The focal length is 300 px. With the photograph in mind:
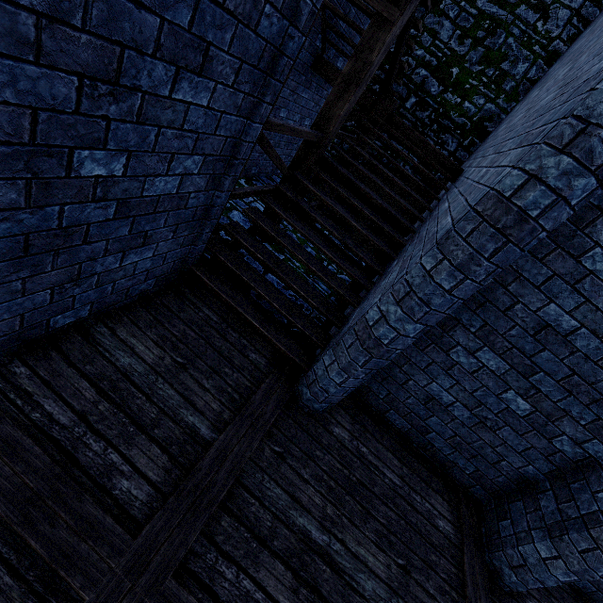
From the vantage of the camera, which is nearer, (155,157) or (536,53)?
(155,157)

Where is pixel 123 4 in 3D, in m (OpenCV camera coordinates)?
(-0.82, -1.37, 1.39)

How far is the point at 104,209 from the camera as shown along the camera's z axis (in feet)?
7.00

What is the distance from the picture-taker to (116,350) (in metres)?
2.86

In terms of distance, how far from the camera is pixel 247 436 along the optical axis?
9.70 feet

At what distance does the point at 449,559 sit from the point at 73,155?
4.95m

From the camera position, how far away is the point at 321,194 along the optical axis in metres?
4.89

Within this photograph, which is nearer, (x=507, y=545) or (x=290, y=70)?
(x=290, y=70)

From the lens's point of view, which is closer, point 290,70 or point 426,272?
point 426,272

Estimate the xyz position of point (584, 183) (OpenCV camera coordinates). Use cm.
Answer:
(180, -75, 192)

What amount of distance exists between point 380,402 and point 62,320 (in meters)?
3.73

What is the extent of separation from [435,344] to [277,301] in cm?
201

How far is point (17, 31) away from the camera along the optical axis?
118 cm

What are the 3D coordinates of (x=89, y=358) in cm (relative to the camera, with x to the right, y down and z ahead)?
(-189, 51, 268)

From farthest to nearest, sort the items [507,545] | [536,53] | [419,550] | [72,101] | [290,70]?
[536,53] > [507,545] > [419,550] > [290,70] > [72,101]

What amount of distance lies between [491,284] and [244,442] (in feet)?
9.61

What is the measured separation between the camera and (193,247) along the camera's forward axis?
11.7 ft

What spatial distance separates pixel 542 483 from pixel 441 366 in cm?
189

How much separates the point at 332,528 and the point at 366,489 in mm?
666

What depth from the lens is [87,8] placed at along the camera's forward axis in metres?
1.30

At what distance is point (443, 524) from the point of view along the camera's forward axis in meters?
3.60

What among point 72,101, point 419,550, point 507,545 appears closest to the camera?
point 72,101

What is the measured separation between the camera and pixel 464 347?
3.43 m
